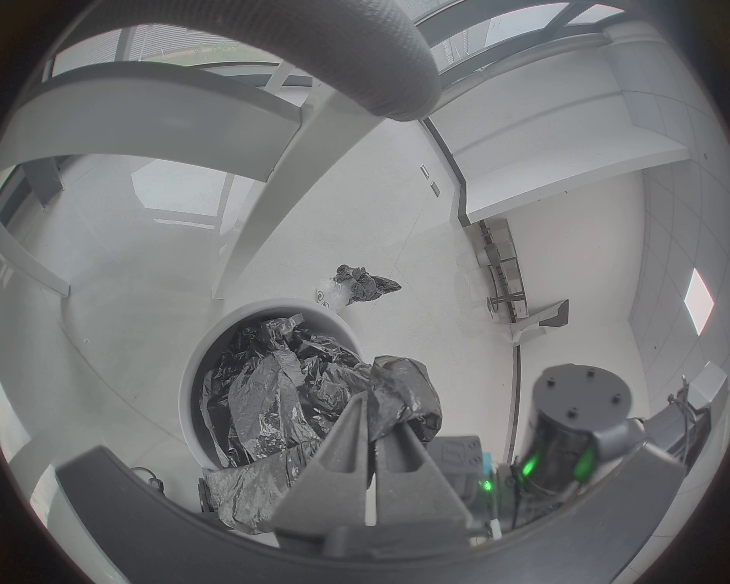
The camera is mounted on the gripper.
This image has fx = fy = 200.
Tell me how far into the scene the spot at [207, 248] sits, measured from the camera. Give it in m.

About 0.339 m.

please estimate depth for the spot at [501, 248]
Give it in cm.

Maybe 247.6 cm.

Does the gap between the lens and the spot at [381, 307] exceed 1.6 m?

No.

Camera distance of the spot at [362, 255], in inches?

The spot at [362, 255] sits about 26.5 in away.

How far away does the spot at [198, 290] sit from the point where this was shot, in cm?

That's 31.5 cm.

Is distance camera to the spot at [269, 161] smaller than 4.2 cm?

No.

